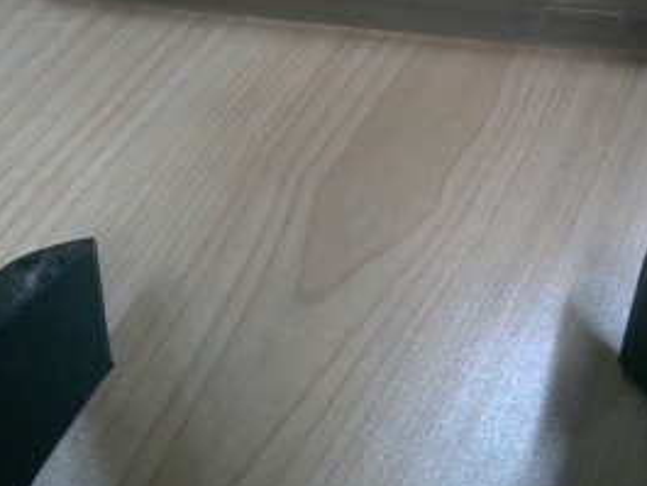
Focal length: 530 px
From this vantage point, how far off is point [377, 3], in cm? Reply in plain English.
Point [377, 3] has a depth from the camera of 13.4 centimeters.
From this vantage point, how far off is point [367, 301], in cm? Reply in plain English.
Point [367, 301] has a depth from the camera of 10.0 centimeters.
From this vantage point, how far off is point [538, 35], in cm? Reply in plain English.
Point [538, 35] has a depth from the camera of 13.0 centimeters.
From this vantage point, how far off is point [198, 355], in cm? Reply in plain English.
Point [198, 355] has a depth from the camera of 9.5 centimeters.
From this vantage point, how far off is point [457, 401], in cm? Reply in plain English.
Point [457, 401] has a depth from the camera of 9.3 centimeters.
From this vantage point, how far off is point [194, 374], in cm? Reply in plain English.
Point [194, 374] has a depth from the camera of 9.4 centimeters.
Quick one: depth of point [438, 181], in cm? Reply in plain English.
The distance between the camera and point [438, 181] comes out to 11.1 centimeters.
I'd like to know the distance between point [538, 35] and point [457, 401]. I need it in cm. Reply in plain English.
Straight-line distance, point [538, 35] to point [457, 401]: 9.2 centimeters.
